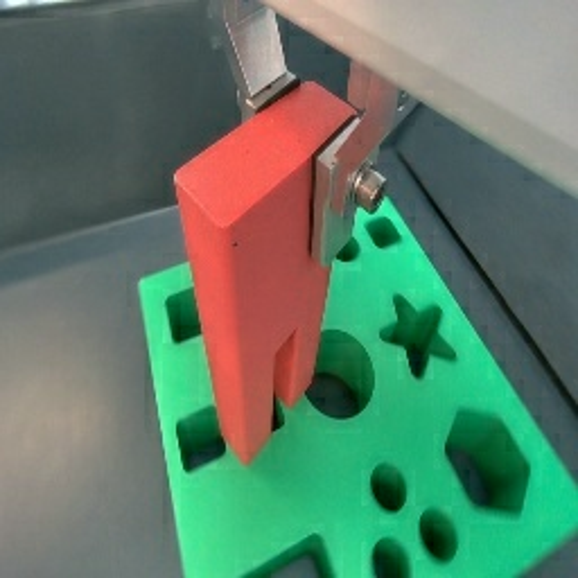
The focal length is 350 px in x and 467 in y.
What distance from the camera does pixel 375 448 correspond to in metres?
0.222

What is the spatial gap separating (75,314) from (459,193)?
0.397 m

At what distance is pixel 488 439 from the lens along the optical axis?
0.810ft

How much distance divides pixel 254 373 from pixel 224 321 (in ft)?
0.121

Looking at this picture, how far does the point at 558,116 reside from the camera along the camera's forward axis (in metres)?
0.060

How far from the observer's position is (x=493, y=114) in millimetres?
67

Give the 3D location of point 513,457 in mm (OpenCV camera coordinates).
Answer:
(154, 84, 233)

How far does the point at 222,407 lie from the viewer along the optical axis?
0.617ft

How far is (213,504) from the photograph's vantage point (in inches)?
7.98

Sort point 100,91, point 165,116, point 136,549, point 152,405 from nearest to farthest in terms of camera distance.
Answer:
point 136,549
point 152,405
point 100,91
point 165,116

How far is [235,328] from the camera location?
12.9 centimetres

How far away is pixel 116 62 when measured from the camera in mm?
310

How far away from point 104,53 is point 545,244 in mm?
414

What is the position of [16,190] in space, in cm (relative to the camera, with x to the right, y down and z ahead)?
(-24.9, -6.9, 32.7)

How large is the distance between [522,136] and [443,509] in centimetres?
19.2

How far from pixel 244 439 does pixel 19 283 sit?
10.90 inches

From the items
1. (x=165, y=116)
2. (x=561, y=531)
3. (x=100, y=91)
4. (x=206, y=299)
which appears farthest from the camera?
(x=165, y=116)

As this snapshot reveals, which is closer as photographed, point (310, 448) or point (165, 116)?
point (310, 448)

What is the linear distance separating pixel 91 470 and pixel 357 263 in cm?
23.7

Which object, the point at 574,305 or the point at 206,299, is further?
the point at 574,305

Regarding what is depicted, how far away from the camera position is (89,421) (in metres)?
0.272

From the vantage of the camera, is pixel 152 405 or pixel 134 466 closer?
pixel 134 466

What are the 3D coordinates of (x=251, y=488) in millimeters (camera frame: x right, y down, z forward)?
(-18, 89, 208)
